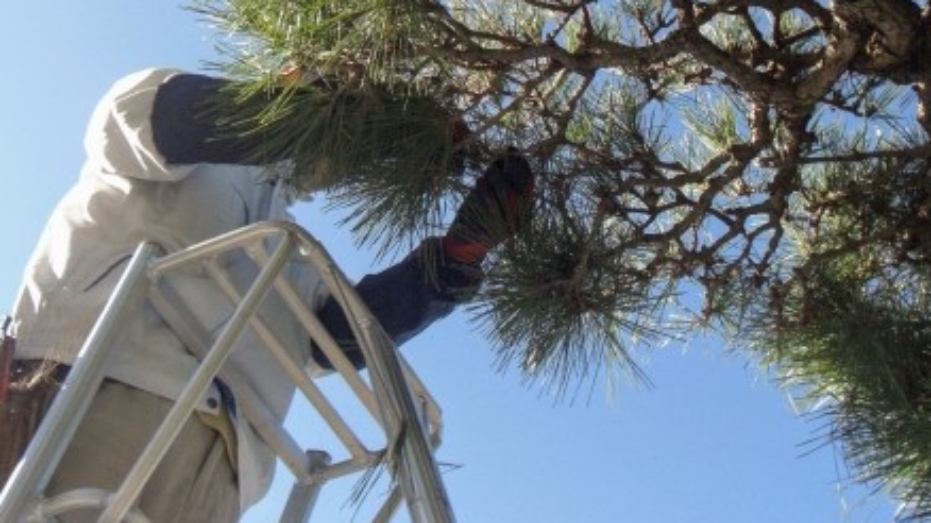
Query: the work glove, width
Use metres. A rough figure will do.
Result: Approx. 0.1 meters
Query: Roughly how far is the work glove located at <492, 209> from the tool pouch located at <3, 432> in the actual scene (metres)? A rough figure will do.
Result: Approx. 0.8 meters
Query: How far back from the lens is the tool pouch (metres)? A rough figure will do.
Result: Approx. 2.8 meters
